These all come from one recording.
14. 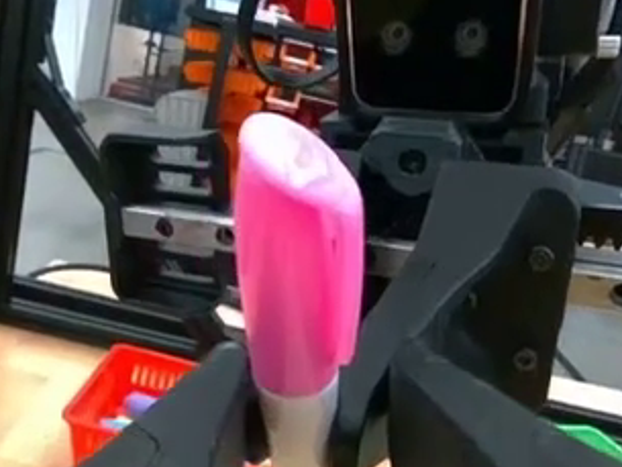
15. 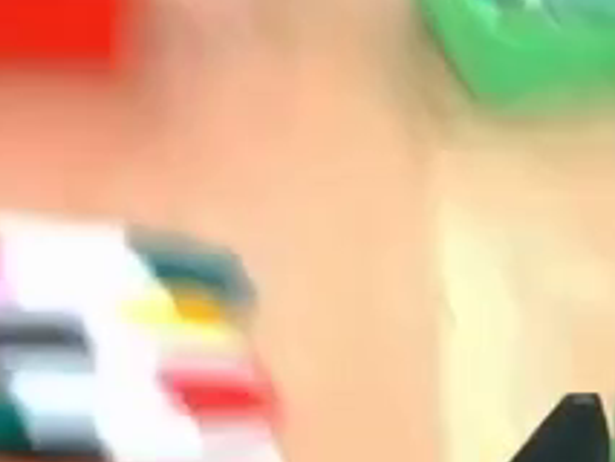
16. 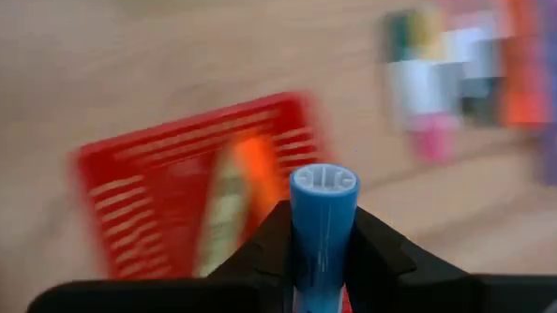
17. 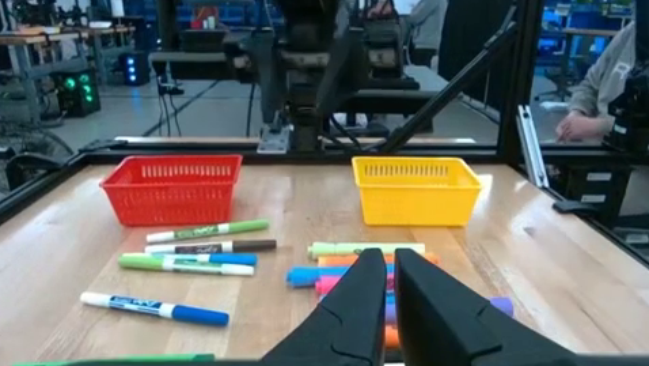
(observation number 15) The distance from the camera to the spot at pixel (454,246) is 37 centimeters.
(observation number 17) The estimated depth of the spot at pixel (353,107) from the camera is 108 centimeters.
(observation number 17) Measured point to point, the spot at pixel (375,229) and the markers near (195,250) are 21 centimeters apart.
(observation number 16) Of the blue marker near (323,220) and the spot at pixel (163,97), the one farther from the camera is the spot at pixel (163,97).
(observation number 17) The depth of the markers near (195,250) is 47 centimeters.
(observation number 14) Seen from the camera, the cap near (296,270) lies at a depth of 8 centimeters.
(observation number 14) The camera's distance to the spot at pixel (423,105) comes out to 18 centimeters.
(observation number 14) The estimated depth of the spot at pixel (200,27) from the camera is 256 centimeters.
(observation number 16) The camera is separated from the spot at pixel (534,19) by 25 centimeters.
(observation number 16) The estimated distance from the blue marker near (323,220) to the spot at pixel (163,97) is 17 centimeters.
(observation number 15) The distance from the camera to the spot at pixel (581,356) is 34 centimeters.
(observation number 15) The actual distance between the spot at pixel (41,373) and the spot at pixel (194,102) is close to 15 centimeters.
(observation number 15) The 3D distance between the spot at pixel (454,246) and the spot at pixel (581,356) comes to 7 centimeters.
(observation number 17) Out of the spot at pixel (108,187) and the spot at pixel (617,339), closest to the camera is the spot at pixel (617,339).
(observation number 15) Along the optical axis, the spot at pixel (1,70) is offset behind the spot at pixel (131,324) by 10 centimeters.
